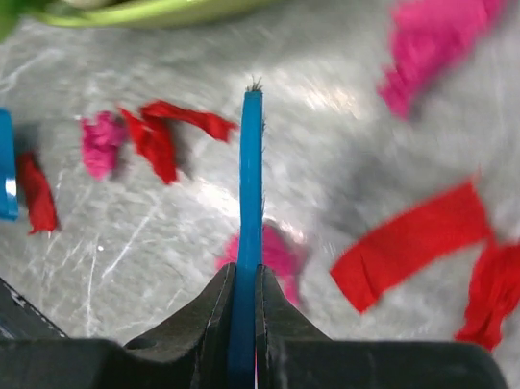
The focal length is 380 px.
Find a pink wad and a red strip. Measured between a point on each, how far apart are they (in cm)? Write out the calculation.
Pink wad: pixel (437, 32), depth ≈ 22.6 cm
Red strip: pixel (450, 222), depth ≈ 24.7 cm
Difference in the image plane ≈ 11.6 cm
Depth difference = 24.7 − 22.6 = 2.1 cm
Total distance = √(difference in the image plane² + depth difference²) = √(11.6² + 2.1²) = 11.8 cm
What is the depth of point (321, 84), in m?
0.28
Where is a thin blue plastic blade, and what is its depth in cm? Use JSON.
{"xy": [243, 361], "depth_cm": 3.9}
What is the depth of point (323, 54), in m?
0.28
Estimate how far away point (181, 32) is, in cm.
32.8
